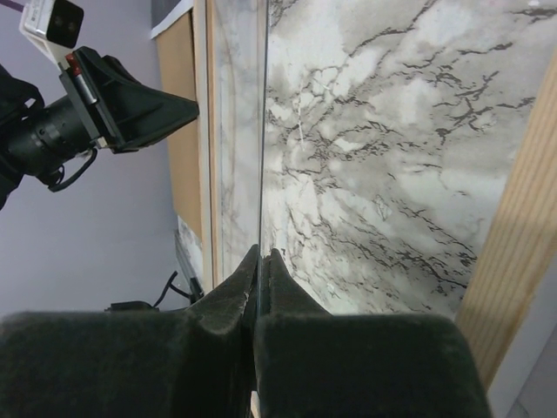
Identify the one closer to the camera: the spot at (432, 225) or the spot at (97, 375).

The spot at (97, 375) is closer to the camera.

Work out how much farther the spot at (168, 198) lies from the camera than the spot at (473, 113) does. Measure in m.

Around 0.662 meters, I think.

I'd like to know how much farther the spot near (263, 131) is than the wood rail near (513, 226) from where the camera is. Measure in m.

Depth difference is 0.148 meters.

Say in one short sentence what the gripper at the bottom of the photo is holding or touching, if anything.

Its dark fingertips are nearly together at the thin edge line beside the marble-patterned surface, but it isn't clear whether they grip anything.

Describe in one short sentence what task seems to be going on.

Two grippers seem to be working around a marble-patterned panel with wooden strips along its sides, though the exact task isn't clear.

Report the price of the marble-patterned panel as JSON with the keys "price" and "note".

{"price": null, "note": "The price can't be told from the photo."}

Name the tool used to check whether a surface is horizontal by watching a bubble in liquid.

A spirit level

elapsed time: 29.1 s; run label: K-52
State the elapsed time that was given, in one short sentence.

The elapsed time given is 29.1 s.

